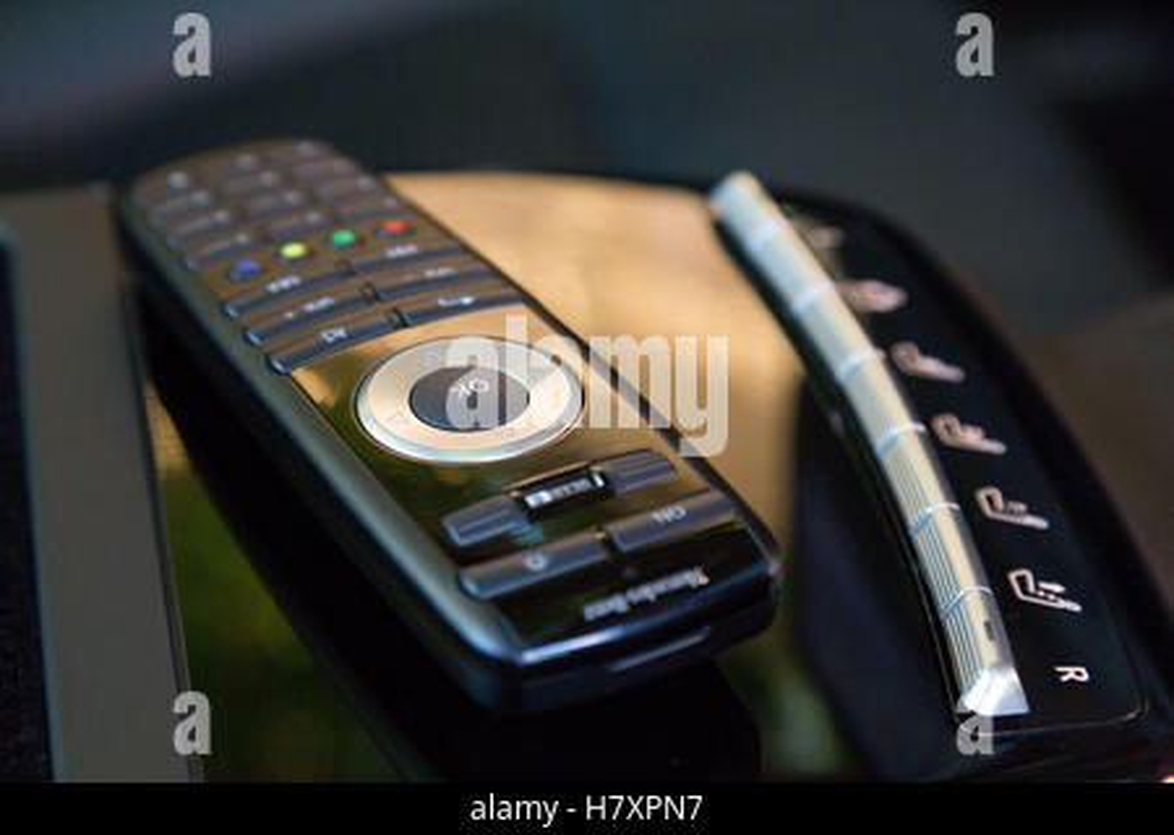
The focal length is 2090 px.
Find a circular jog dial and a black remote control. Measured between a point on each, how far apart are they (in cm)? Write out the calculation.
Circular jog dial: at (468, 400), depth ~ 34.9 cm
Black remote control: at (447, 429), depth ~ 34.2 cm
Offset in the image plane ~ 0.6 cm
Depth offset = 34.9 - 34.2 = 0.7 cm
Distance = sqrt(offset in the image plane**2 + depth offset**2) = sqrt(0.6**2 + 0.7**2) = 0.9 cm
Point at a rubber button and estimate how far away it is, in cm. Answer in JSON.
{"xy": [671, 520], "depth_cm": 32.6}
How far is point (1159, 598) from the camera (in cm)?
35.0
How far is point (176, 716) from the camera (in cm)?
32.4
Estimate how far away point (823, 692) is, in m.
0.331
